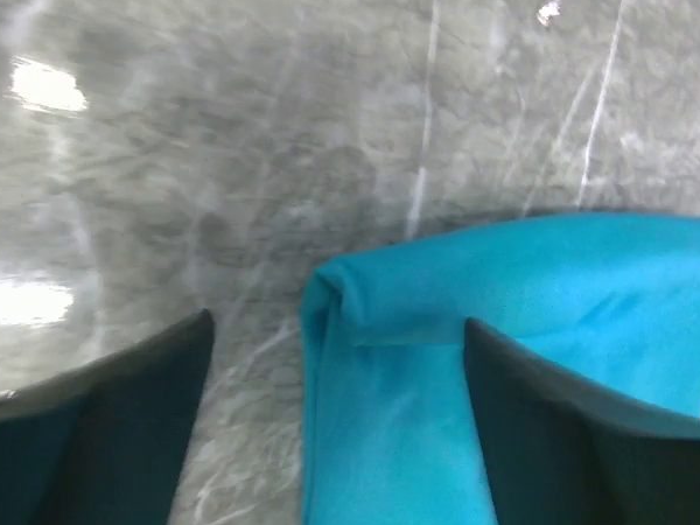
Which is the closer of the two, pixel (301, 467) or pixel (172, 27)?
pixel (172, 27)
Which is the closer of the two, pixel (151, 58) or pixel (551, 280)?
pixel (151, 58)
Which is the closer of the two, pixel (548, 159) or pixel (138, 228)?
pixel (138, 228)
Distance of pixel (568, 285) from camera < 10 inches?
yes
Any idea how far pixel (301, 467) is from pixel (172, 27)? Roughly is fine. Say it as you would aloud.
seven inches
